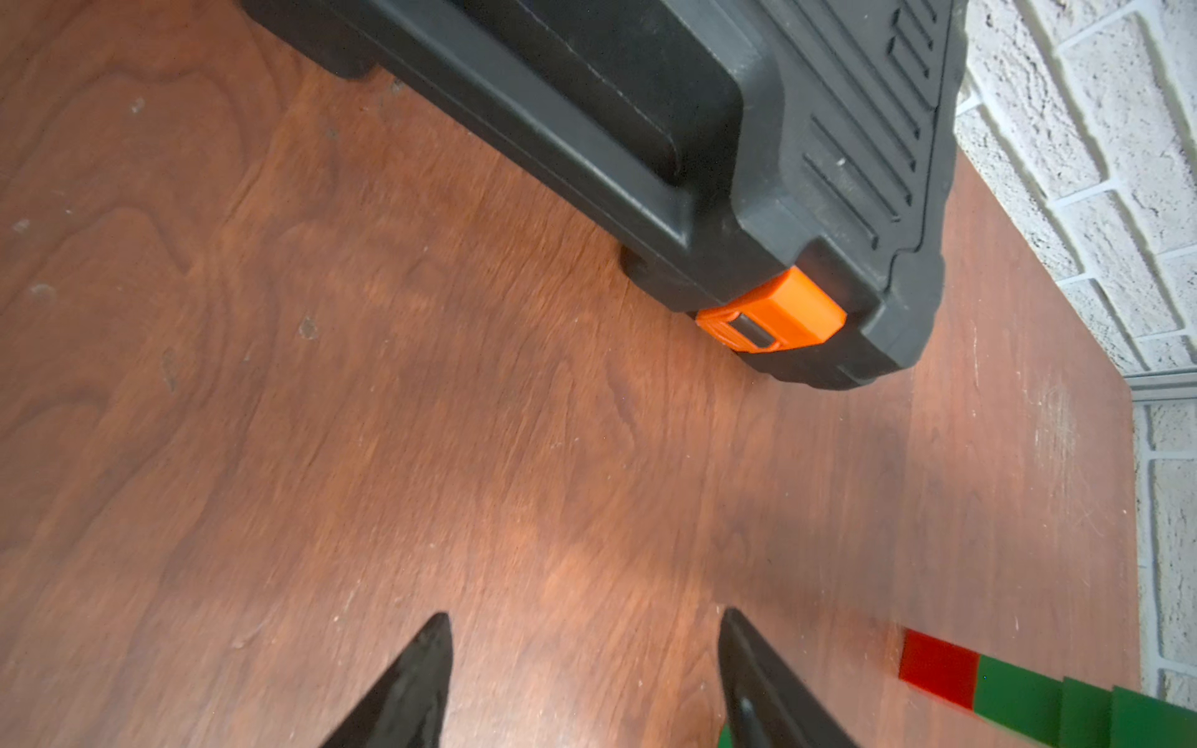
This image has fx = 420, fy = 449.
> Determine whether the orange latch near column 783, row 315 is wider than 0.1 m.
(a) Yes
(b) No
b
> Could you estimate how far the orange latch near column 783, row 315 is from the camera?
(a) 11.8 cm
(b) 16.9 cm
b
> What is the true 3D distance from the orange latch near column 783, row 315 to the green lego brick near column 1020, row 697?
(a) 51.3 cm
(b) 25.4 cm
b
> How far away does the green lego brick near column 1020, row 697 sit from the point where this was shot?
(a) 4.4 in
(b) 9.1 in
b
